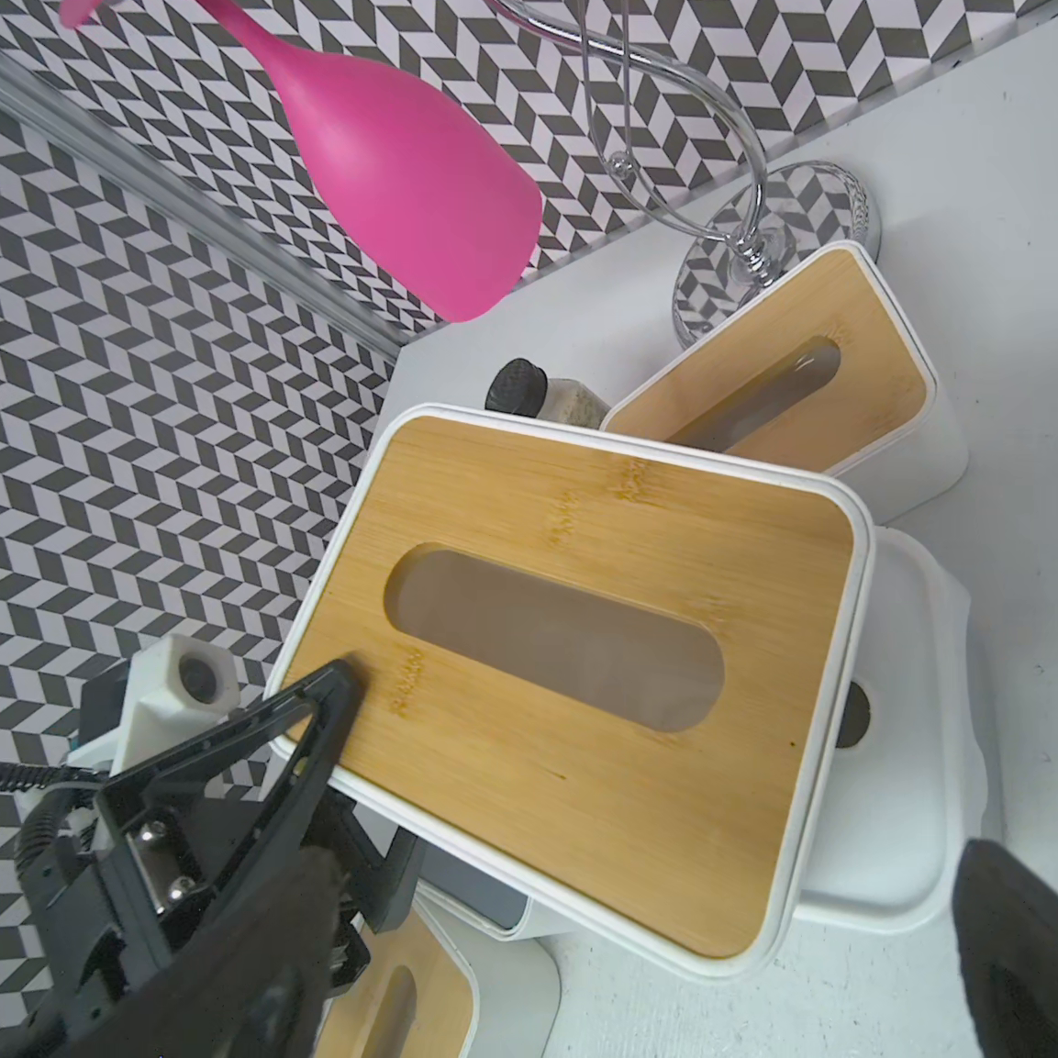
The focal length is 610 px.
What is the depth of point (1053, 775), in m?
0.239
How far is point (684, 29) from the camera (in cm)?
42.0
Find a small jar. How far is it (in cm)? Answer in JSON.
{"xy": [530, 395], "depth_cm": 36.3}
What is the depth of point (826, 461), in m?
0.275
